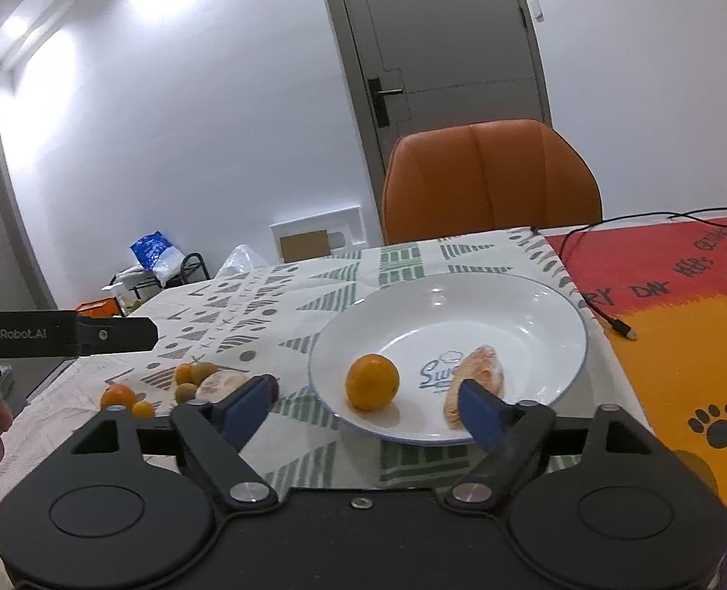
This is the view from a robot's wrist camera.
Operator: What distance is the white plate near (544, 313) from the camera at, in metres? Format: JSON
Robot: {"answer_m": 0.282}
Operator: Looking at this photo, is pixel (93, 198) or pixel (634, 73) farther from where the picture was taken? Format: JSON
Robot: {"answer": "pixel (93, 198)"}
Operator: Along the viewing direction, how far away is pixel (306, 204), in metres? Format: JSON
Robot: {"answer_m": 1.795}
